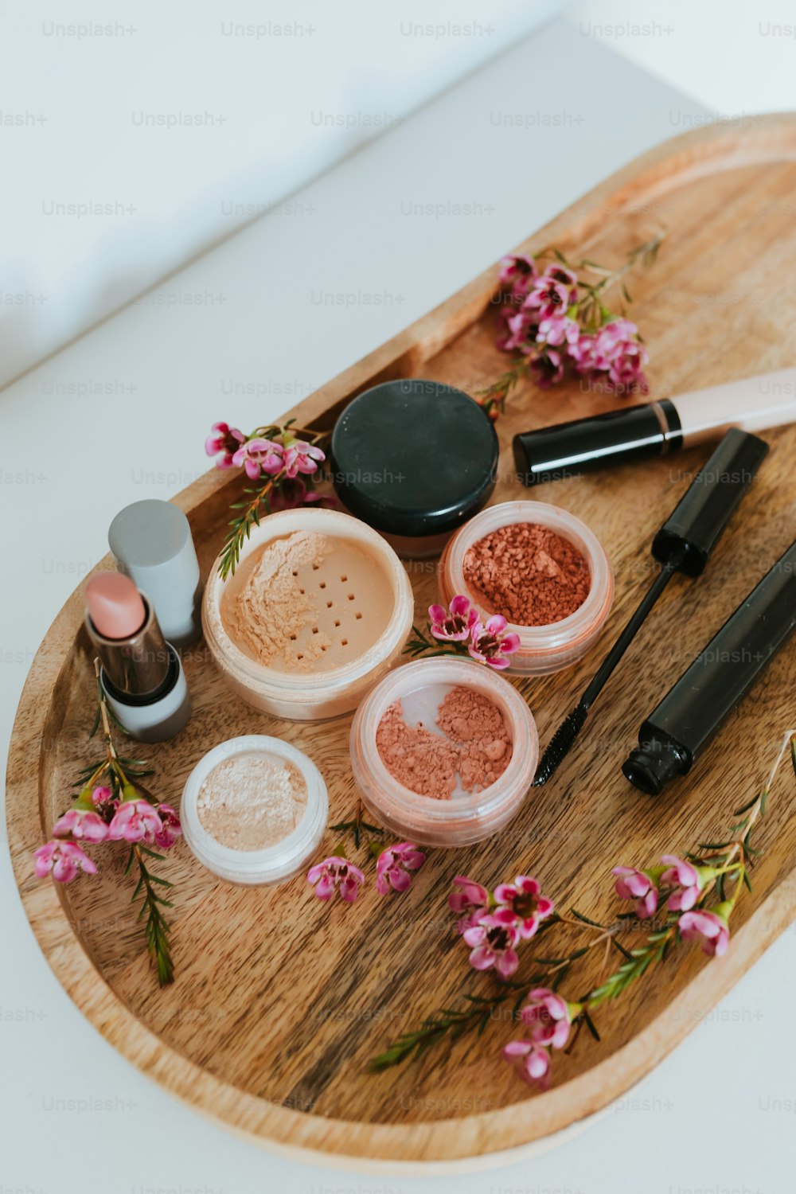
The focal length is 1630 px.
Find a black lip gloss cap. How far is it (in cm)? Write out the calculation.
Pixel: (597, 442)
Edge pixels: (514, 462), (679, 422)
Span in pixels = √((679 - 514)² + (462 - 422)²) = 170 px
Physical span ≈ 4.9 cm
Distance = focal length · physical span / span in pixels = 1630 · 4.9 / 170 = 47.0 cm
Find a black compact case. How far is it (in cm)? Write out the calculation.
Pixel: (414, 460)
Edge pixels: (334, 427), (492, 489)
Span in pixels = √((492 - 334)² + (489 - 427)²) = 170 px
Physical span ≈ 4.7 cm
Distance = focal length · physical span / span in pixels = 1630 · 4.7 / 170 = 45.1 cm
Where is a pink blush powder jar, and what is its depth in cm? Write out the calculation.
Pixel: (444, 751)
Edge pixels: (413, 663), (475, 840)
Span in pixels = √((475 - 413)² + (840 - 663)²) = 188 px
Physical span ≈ 4.8 cm
Distance = focal length · physical span / span in pixels = 1630 · 4.8 / 188 = 41.6 cm
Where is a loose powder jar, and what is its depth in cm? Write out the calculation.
Pixel: (310, 615)
Edge pixels: (247, 699), (369, 527)
Span in pixels = √((369 - 247)² + (699 - 527)²) = 211 px
Physical span ≈ 5.6 cm
Distance = focal length · physical span / span in pixels = 1630 · 5.6 / 211 = 43.3 cm
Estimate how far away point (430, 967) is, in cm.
40.0
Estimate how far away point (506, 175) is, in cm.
57.8
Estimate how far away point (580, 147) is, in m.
0.59
